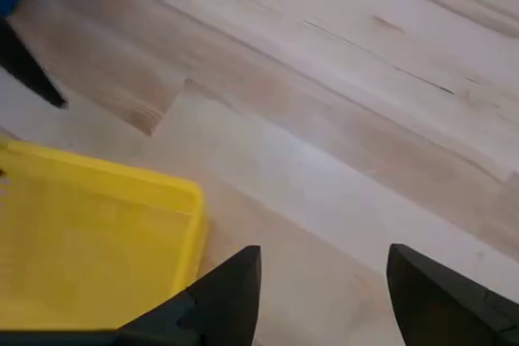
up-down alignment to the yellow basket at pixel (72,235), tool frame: down: 0.042 metres
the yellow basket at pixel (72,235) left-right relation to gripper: left
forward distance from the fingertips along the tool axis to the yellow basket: 0.100 metres
